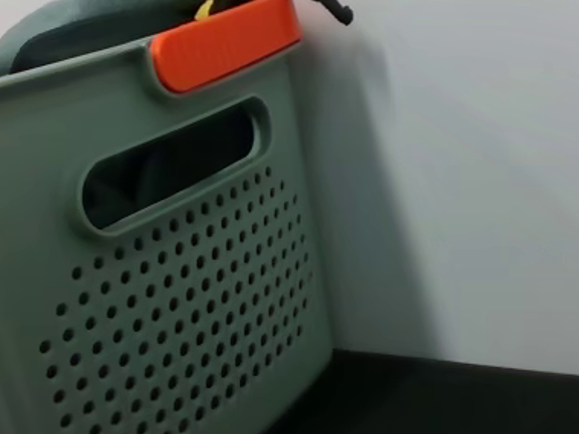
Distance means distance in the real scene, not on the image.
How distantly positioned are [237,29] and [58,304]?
0.457 feet

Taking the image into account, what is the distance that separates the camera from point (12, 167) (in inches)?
12.50

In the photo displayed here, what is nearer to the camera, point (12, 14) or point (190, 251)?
point (190, 251)

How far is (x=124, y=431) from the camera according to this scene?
37.0 centimetres

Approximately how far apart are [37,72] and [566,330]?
271 mm

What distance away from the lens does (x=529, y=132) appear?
0.42 metres

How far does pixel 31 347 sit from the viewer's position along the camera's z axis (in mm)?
334

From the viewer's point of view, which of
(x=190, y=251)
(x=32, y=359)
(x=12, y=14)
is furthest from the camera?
(x=12, y=14)

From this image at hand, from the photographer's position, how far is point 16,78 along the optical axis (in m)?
0.31

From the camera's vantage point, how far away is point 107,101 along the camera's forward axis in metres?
0.34

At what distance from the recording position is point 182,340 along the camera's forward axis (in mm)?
392

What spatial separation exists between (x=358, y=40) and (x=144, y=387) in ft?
0.65

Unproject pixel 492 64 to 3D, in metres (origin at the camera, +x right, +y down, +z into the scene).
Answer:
(0.090, -0.067, 0.422)

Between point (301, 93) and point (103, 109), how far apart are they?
0.16 metres

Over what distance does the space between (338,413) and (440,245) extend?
9.8cm

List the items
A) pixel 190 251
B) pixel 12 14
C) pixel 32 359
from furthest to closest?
pixel 12 14
pixel 190 251
pixel 32 359

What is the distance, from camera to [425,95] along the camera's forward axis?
445 mm

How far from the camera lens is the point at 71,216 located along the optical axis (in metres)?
0.33

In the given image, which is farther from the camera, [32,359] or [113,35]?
[113,35]

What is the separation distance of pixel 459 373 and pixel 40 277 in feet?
0.76

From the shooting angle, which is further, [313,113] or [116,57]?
[313,113]

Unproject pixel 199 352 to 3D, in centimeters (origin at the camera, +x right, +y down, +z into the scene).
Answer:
(-3.9, 5.9, 40.0)

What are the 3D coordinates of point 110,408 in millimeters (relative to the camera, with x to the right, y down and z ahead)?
(-71, 76, 363)
